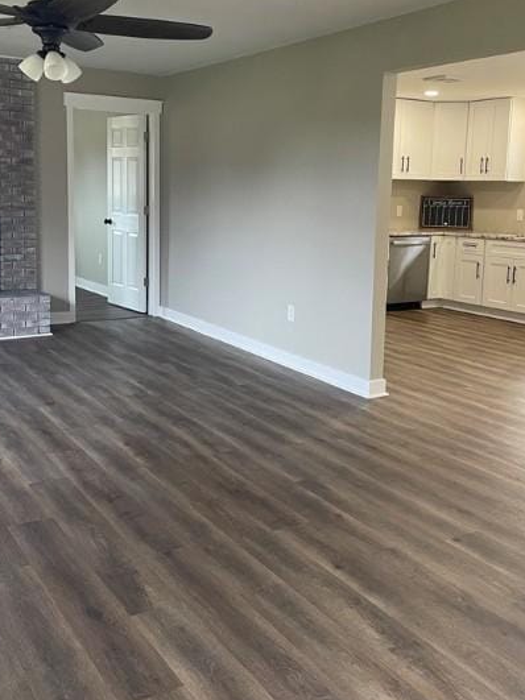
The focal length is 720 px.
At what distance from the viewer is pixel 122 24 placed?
140 inches

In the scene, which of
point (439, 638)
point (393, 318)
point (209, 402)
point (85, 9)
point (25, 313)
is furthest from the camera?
point (393, 318)

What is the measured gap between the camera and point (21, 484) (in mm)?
3439

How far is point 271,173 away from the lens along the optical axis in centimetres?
581

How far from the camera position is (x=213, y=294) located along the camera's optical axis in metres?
6.81

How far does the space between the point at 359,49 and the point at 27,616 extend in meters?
4.02

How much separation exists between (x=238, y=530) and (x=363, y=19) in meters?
3.37

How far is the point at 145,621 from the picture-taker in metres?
2.44

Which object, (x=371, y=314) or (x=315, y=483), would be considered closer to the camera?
(x=315, y=483)

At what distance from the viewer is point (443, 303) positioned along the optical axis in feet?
28.9

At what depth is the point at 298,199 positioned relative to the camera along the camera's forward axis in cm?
552

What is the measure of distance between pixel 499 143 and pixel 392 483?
19.0 ft

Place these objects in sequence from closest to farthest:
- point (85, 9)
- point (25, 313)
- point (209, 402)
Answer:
point (85, 9), point (209, 402), point (25, 313)

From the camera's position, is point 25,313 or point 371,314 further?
point 25,313

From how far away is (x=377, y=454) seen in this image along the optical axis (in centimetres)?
398

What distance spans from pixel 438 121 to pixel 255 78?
10.9ft

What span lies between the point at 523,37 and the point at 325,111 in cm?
172

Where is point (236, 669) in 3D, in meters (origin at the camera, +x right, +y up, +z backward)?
(-0.08, -0.94, -2.23)

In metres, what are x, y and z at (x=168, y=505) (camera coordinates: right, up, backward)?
(-0.42, -0.69, -3.28)

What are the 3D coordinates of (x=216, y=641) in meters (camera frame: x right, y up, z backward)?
(-0.14, -0.91, -2.35)

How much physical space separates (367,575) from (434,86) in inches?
229

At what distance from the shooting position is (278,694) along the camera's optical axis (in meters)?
2.12
